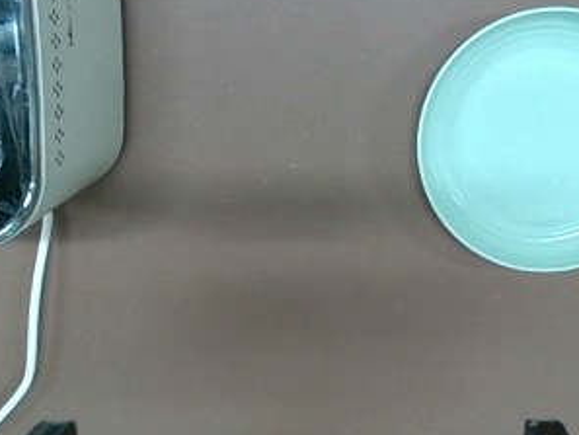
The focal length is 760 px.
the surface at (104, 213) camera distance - 24 inches
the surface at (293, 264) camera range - 24 inches
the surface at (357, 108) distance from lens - 22 inches
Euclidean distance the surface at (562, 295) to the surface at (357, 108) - 9 inches
